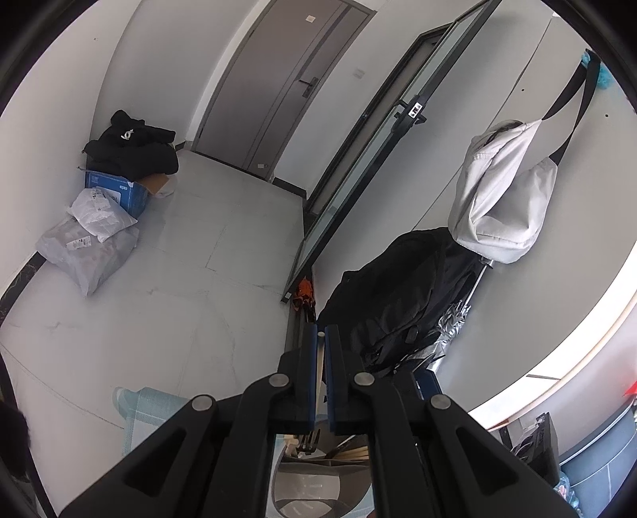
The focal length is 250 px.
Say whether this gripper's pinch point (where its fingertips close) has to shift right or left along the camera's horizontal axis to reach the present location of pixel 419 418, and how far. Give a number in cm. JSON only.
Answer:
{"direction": "right", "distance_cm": 3.2}

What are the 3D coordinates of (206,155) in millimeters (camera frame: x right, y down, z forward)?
(-1089, -1139, 2020)

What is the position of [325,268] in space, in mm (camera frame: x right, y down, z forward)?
(37, -17, 1212)

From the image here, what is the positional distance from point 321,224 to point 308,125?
1.331 m

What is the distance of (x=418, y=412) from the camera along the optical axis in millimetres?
64

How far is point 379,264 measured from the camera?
591 millimetres

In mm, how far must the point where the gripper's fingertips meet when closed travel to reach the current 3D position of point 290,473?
177

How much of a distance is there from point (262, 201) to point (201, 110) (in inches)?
43.67

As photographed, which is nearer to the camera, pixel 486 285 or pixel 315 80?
pixel 486 285

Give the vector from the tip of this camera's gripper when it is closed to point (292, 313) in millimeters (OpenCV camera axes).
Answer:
(-116, 157, 993)

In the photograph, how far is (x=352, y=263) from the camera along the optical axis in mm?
990

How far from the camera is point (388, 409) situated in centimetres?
6.2

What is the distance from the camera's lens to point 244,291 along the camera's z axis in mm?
1099

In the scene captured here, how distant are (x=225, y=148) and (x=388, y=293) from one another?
2.205 m

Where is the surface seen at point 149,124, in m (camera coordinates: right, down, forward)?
(-1.069, -0.942, 1.073)

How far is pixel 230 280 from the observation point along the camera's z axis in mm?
1096

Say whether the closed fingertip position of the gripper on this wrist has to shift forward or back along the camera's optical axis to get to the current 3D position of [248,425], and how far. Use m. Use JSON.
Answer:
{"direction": "back", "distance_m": 0.075}

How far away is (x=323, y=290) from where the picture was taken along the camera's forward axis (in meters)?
1.151

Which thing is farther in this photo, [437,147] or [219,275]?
[219,275]

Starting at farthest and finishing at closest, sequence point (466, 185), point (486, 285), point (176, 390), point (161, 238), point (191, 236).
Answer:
1. point (191, 236)
2. point (161, 238)
3. point (176, 390)
4. point (486, 285)
5. point (466, 185)

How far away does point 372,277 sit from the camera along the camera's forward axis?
598 millimetres

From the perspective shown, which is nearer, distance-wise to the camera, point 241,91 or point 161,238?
point 161,238

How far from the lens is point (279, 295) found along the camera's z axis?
120.2cm

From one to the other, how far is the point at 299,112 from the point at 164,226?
1553mm

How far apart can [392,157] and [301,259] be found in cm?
64.5

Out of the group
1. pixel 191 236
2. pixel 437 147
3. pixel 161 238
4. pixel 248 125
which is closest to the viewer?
pixel 437 147

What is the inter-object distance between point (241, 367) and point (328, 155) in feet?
6.525
